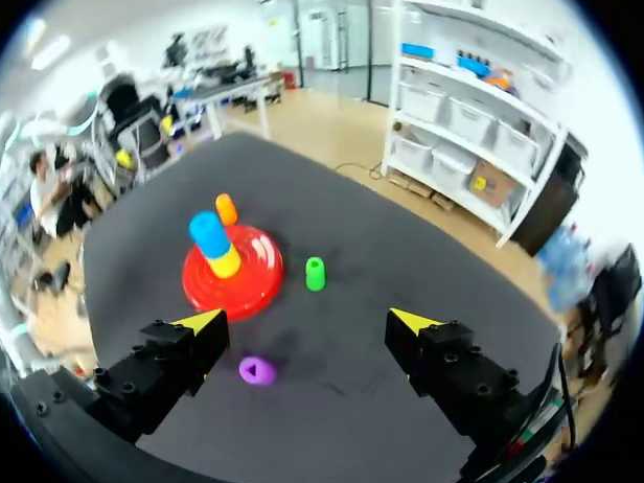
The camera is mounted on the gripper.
Estimate depth: the spot at pixel (146, 261). Use a full sentence. From the look of it, the spot at pixel (146, 261) is 0.350 m from the camera.
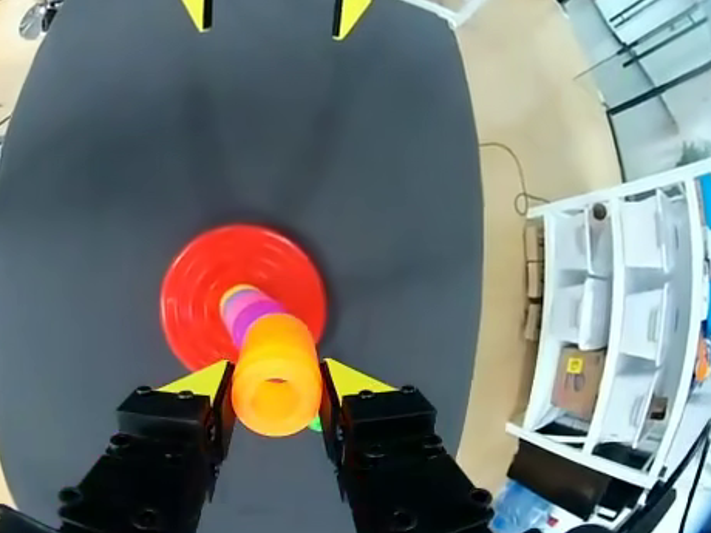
Estimate depth: the spot at pixel (455, 365). Use a full sentence. From the look of it, the spot at pixel (455, 365) is 0.434 m from the camera.
